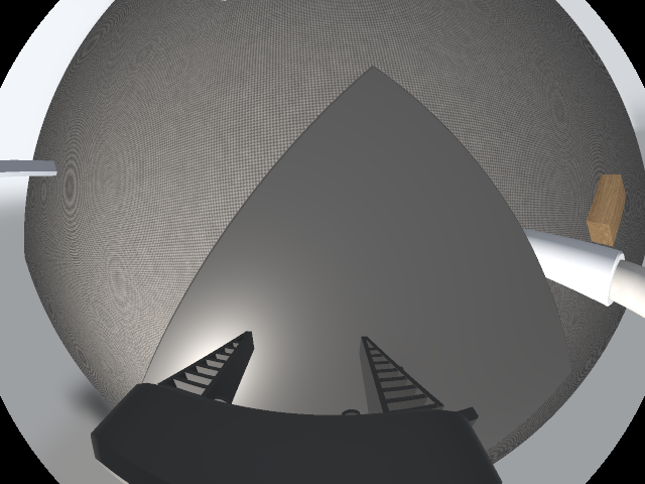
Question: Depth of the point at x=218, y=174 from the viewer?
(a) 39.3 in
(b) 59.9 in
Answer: a

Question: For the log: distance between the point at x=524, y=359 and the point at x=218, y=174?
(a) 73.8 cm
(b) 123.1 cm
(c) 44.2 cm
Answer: b

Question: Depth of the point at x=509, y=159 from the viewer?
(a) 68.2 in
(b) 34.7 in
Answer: b

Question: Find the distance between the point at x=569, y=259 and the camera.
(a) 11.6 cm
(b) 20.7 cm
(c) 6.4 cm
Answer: b

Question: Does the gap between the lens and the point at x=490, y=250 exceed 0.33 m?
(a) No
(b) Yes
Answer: a

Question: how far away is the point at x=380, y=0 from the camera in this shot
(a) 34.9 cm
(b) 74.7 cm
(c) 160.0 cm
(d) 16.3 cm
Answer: b

